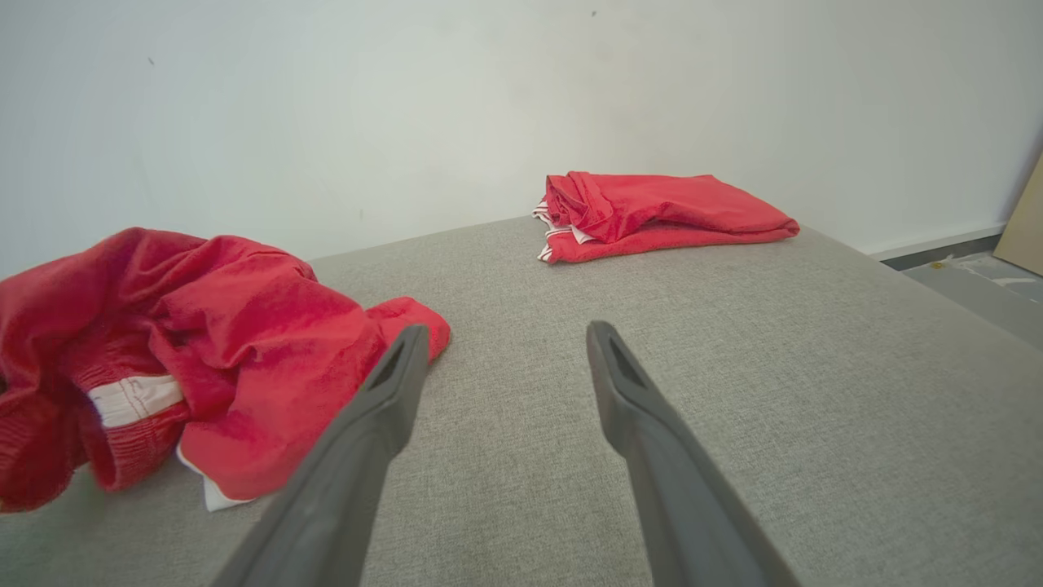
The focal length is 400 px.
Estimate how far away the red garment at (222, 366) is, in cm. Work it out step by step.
Actual span ≈ 14.2 cm
Edges: (218, 237), (227, 500)
Span in the image = √((227 − 218)² + (500 − 237)²) = 263 px
Depth = focal length × actual span ÷ span in the image = 400 × 14.2 ÷ 263 = 21.6 cm
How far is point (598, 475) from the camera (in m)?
0.185
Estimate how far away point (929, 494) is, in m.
0.155
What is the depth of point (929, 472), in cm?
16.3
